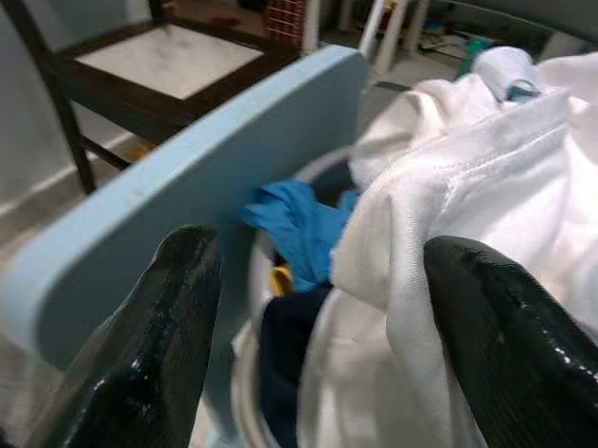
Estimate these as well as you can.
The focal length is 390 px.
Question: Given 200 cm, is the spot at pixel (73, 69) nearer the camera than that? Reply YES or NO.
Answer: YES

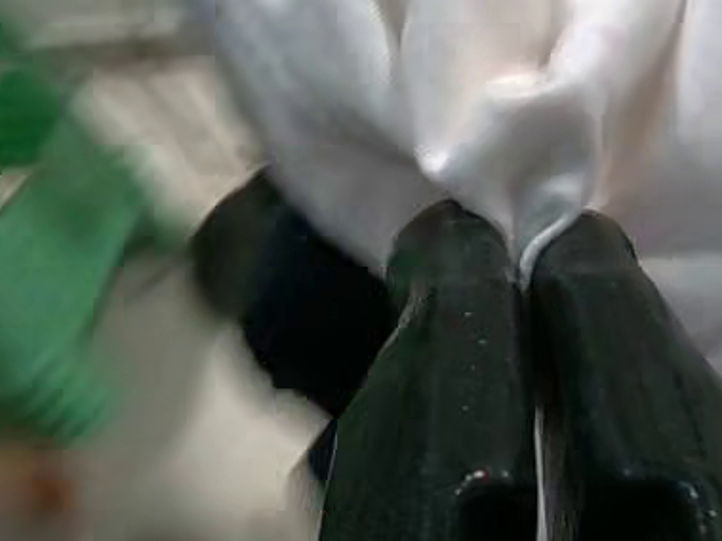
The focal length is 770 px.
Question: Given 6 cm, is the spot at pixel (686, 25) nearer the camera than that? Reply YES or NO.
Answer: NO

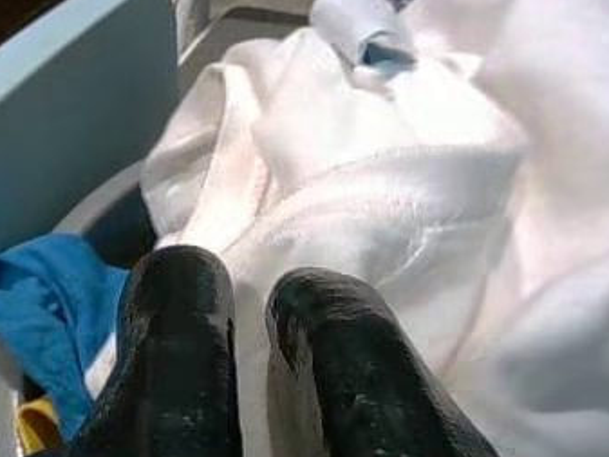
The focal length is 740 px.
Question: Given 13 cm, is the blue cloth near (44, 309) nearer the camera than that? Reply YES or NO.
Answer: NO

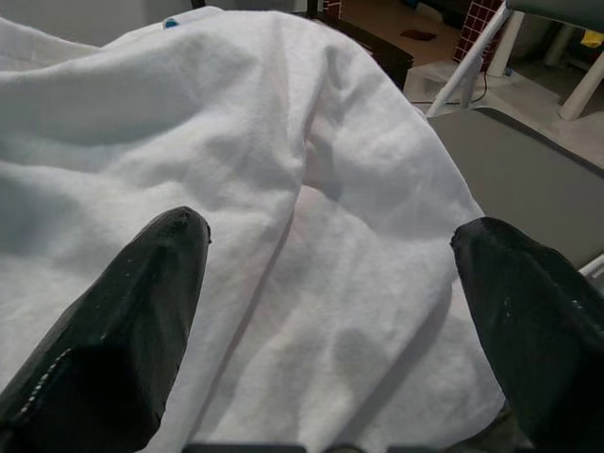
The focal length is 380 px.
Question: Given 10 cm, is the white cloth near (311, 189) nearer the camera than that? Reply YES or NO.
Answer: NO

